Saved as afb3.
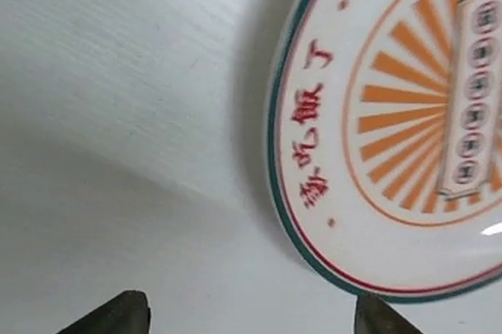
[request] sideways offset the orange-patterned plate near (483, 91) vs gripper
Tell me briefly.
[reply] Roughly 0.089 metres right.
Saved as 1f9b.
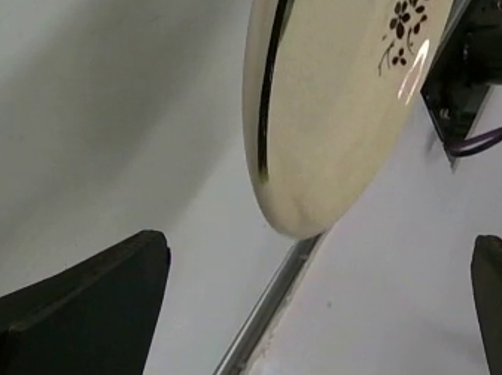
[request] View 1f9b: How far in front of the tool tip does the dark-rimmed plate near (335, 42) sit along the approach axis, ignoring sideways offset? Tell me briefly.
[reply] Roughly 0.071 metres ahead of the tips.
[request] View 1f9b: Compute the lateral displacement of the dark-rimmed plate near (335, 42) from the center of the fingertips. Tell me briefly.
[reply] 0.004 metres right, approximately.
